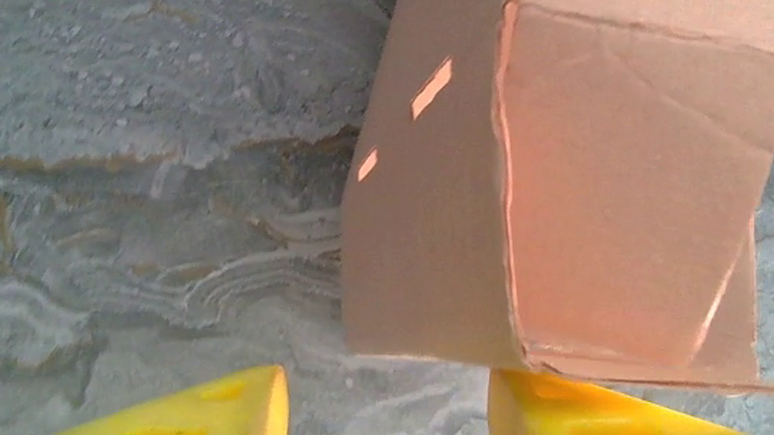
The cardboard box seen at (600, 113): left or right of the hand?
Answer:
I'd say right.
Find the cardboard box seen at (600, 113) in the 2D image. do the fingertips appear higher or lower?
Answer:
In the 2D image, the fingertips appear lower than the cardboard box seen at (600, 113).
